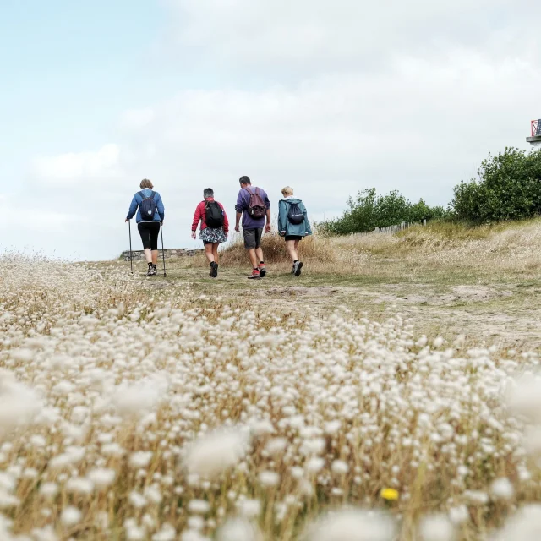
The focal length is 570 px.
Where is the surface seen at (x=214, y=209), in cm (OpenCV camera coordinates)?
(-131, -143, 1334)

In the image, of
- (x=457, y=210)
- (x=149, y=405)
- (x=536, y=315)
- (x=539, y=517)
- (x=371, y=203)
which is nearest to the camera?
(x=539, y=517)

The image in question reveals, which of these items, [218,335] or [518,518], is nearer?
[518,518]

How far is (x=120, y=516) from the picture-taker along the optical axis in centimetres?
243

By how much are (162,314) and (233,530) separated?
4.26 metres

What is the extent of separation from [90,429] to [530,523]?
208 centimetres

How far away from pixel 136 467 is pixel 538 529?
69.6 inches

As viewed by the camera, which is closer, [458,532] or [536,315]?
[458,532]

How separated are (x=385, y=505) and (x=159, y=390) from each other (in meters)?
1.22

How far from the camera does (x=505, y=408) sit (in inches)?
129

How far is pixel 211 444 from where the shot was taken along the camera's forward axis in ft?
6.49

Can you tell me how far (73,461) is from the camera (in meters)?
2.25

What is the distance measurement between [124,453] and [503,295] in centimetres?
869

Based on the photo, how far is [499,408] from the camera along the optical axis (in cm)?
335

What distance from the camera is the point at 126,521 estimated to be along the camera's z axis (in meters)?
2.20

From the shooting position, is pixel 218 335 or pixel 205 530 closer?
pixel 205 530

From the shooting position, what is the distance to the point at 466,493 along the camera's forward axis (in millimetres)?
2379

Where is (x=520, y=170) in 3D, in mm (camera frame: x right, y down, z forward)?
(13959, -5598, 31859)

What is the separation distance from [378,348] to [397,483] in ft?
6.34

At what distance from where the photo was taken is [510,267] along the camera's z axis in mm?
15570

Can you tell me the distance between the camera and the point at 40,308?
26.3 ft

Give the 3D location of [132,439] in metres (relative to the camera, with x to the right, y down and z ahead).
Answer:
(-0.70, 0.86, 2.90)

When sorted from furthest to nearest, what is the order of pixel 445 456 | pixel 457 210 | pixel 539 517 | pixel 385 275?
pixel 457 210 > pixel 385 275 > pixel 445 456 > pixel 539 517
